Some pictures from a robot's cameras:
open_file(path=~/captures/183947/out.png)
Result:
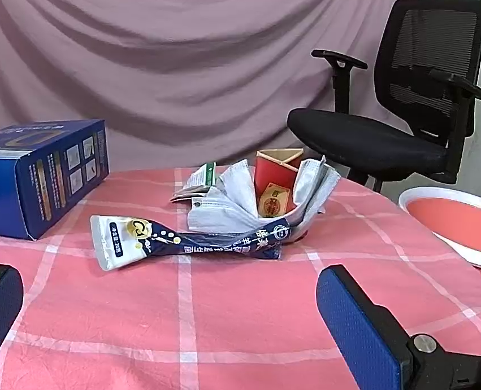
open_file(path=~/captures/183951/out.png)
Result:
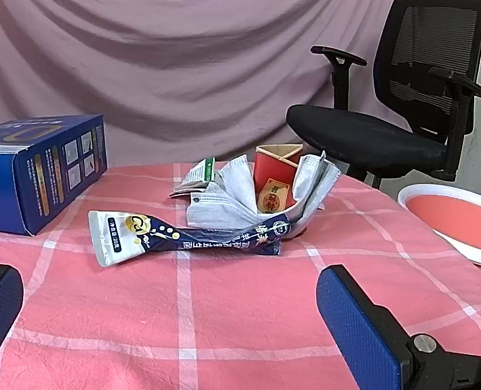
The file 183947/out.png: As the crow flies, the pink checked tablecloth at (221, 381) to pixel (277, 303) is 8.0 cm.
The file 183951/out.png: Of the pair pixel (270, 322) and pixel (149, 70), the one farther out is pixel (149, 70).
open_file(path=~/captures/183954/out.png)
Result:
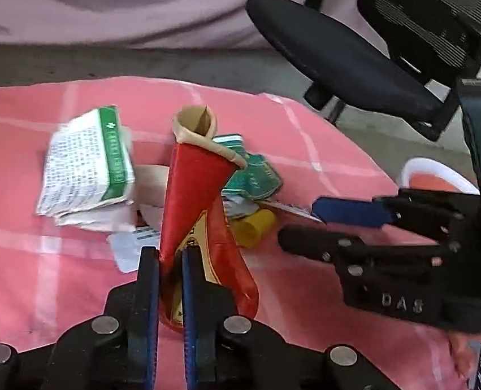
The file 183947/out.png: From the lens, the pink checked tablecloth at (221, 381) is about 16.4 cm away.
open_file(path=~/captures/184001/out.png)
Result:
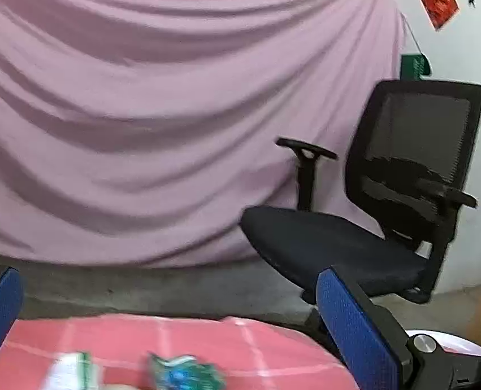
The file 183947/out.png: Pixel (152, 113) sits 112.1 cm from the camera.
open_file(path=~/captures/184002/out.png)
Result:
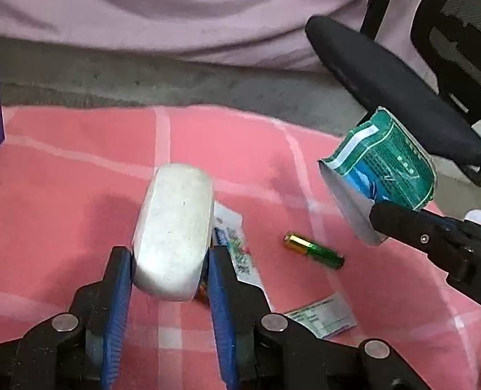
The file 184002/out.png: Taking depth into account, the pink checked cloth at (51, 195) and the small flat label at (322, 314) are 15.1 cm apart.
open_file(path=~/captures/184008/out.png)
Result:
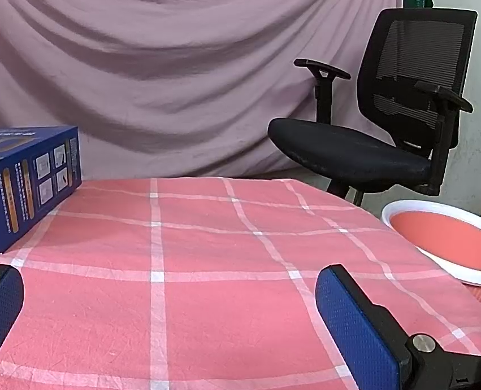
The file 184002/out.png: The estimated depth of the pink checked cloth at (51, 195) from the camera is 15.1 cm.
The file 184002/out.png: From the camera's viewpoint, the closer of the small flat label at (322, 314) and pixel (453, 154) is the small flat label at (322, 314).
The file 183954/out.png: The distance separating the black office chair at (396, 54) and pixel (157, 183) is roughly 100.8 cm.
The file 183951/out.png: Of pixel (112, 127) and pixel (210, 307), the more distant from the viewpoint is pixel (112, 127).
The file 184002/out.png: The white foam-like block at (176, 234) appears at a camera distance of 11.9 cm.
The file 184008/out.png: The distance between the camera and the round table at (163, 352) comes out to 18.2 cm.
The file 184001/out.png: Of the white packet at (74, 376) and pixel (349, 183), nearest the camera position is the white packet at (74, 376).
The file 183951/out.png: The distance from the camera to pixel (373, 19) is 119.9 cm.
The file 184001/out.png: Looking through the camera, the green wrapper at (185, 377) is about 29.6 cm away.
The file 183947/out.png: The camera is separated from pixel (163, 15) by 103.3 cm.
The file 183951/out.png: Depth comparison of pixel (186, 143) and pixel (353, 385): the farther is pixel (186, 143).
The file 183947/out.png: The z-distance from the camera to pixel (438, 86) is 96.5 cm.
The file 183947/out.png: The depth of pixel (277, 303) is 23.3 cm.
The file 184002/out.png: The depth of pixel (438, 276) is 24.7 cm.
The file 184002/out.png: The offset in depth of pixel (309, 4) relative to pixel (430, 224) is 70.8 cm.
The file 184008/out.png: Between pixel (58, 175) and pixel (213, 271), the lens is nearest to pixel (213, 271).
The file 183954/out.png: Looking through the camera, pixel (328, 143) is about 34.1 cm away.
